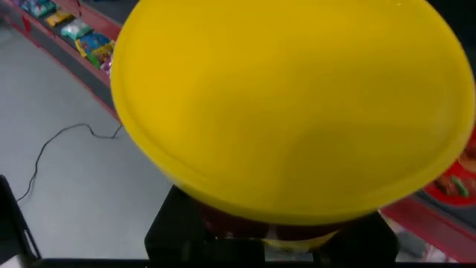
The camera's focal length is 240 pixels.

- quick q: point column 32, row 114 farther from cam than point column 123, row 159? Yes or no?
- Yes
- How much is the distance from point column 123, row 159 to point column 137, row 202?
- About 28 centimeters
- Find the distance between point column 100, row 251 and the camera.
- About 116 centimeters
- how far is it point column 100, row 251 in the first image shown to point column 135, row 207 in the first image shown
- About 24 centimeters
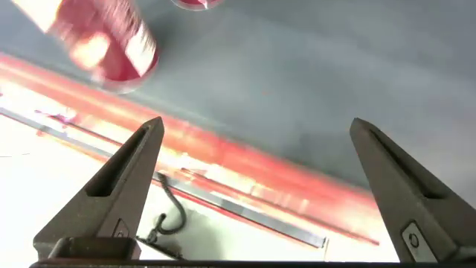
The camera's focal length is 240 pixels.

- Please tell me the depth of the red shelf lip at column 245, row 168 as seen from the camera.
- About 21 centimeters
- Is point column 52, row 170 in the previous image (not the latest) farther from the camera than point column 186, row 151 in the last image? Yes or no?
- Yes
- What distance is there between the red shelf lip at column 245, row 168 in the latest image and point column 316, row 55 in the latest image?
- About 13 centimeters
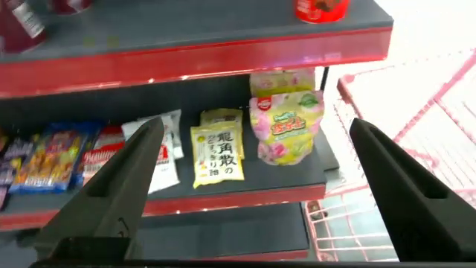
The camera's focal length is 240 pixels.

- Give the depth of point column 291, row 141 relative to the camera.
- About 60 centimeters
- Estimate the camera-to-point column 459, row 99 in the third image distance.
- About 64 centimeters
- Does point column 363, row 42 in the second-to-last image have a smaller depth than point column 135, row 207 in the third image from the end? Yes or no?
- Yes
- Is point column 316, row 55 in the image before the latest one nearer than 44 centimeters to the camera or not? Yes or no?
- Yes
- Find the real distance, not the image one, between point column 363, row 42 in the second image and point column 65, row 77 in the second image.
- About 30 centimeters
